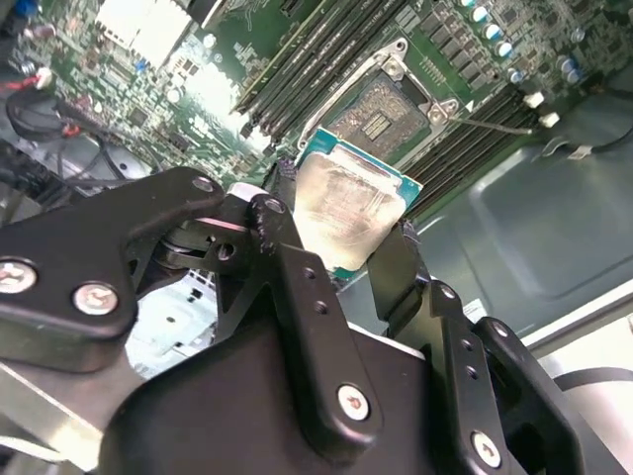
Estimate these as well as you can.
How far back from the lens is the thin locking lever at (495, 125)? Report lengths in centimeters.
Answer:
28.0 cm
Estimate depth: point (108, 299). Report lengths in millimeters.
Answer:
61 mm
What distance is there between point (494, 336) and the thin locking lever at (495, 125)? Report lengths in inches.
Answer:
8.6 in
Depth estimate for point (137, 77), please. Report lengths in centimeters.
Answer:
26.8 cm
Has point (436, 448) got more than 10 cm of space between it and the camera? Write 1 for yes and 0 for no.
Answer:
0
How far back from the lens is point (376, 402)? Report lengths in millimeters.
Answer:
64 mm
